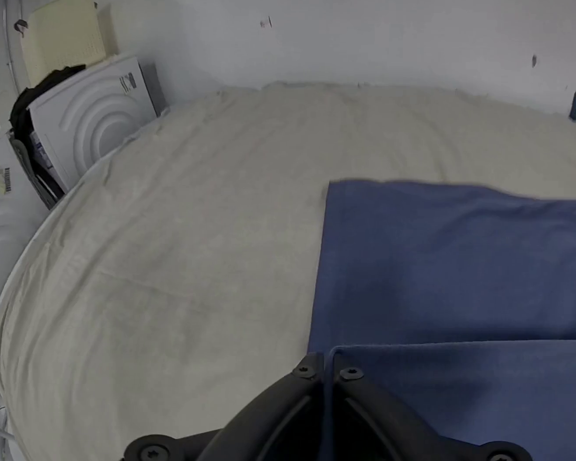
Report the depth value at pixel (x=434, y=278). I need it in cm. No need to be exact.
17 cm
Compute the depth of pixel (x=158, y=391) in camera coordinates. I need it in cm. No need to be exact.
15 cm
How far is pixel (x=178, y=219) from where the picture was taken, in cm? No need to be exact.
30 cm
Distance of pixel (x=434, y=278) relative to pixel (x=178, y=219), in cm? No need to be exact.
29 cm
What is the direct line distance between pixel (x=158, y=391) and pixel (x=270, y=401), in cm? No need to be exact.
15 cm
